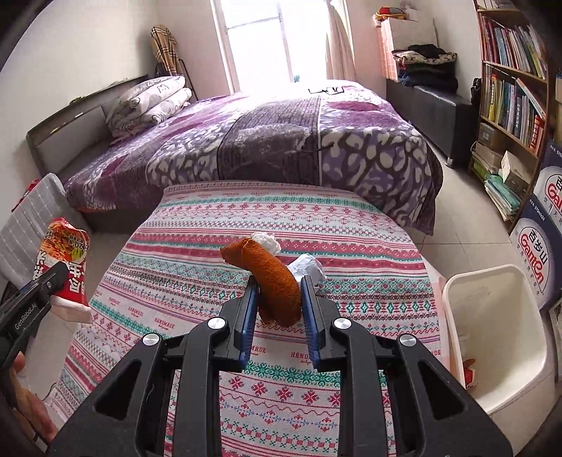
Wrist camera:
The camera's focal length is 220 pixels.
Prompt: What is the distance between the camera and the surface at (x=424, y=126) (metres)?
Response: 1.102m or so.

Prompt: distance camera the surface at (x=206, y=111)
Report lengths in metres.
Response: About 1.050m from the camera.

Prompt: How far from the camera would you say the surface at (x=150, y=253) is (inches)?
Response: 14.8in or so.

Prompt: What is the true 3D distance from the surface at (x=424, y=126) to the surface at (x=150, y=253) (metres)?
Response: About 1.613m.

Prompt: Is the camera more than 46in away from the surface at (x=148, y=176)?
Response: no

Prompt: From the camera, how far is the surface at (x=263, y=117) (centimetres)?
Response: The surface at (x=263, y=117) sits about 60.4cm away.

